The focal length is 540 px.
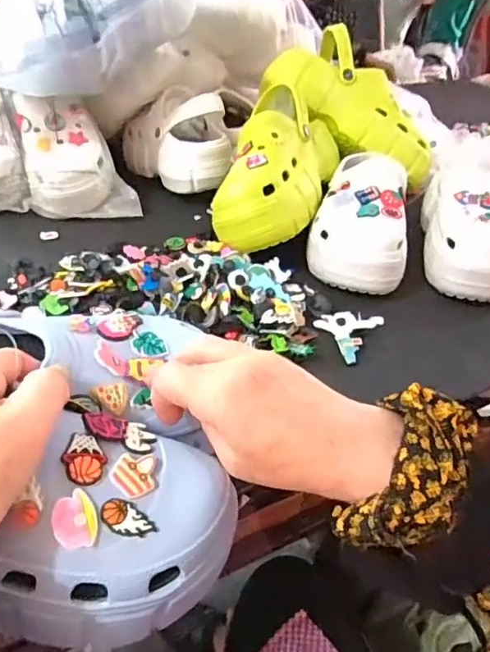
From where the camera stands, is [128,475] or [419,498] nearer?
[419,498]

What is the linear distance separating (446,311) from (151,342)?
1.214 ft

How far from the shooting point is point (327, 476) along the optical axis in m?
0.269

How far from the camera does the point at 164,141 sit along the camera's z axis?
0.763m

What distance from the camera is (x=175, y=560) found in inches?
11.05

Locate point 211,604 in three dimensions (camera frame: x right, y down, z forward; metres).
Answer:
(-0.063, 0.522, 0.995)

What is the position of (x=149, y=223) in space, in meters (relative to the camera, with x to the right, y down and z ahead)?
(-0.129, -0.139, 0.733)

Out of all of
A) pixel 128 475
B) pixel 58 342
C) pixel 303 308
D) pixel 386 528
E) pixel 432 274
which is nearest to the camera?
pixel 386 528

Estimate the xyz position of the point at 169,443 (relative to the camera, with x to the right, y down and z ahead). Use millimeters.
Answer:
(-45, 70, 318)

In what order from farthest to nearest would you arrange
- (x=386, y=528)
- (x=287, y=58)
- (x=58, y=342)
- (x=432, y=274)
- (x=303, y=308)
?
(x=287, y=58), (x=432, y=274), (x=303, y=308), (x=58, y=342), (x=386, y=528)

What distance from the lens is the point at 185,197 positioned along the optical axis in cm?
80.1

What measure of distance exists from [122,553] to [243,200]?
0.415 m

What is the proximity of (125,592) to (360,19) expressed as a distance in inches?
102.97

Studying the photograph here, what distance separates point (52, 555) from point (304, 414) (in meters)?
0.147

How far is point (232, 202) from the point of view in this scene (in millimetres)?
602

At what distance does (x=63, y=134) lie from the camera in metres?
0.708

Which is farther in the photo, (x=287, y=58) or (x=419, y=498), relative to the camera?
(x=287, y=58)

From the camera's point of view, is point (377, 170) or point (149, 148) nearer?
point (377, 170)

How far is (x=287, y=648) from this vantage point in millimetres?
545

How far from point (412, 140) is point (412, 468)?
2.062ft

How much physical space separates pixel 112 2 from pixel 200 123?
0.218 metres

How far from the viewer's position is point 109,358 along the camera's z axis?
0.352 m

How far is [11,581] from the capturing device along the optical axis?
0.272 metres
